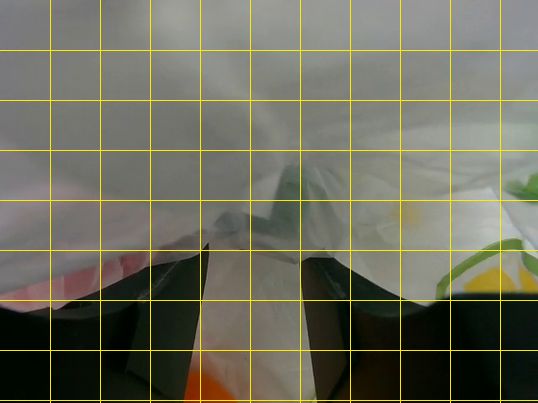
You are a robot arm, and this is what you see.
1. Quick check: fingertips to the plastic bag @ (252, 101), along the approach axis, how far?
approx. 8 cm
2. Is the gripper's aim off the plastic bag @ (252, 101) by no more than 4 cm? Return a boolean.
true
